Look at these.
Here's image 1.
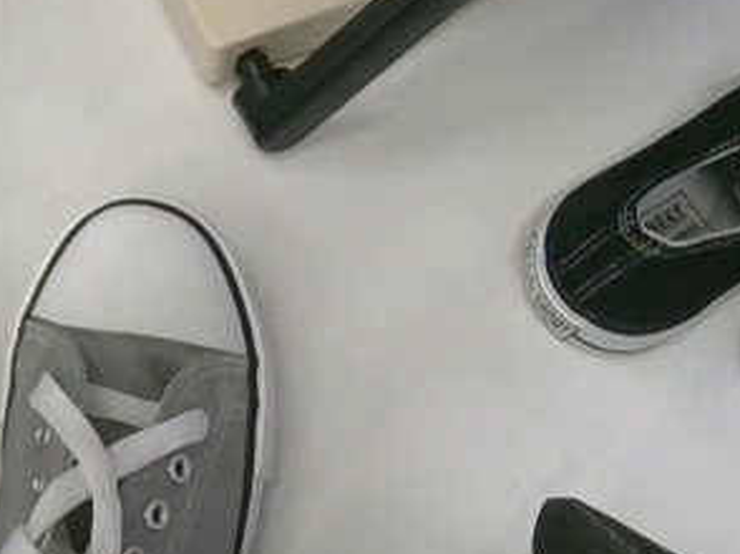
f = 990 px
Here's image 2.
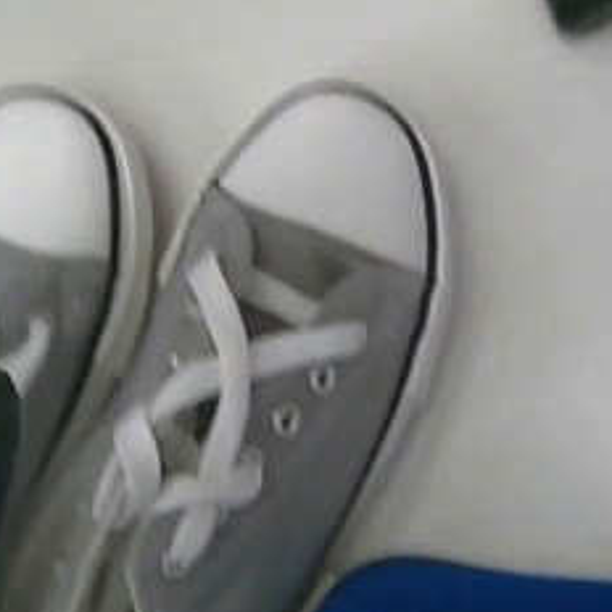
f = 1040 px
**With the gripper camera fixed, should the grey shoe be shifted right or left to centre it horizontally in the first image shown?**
Right

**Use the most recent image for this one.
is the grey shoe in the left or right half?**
Left

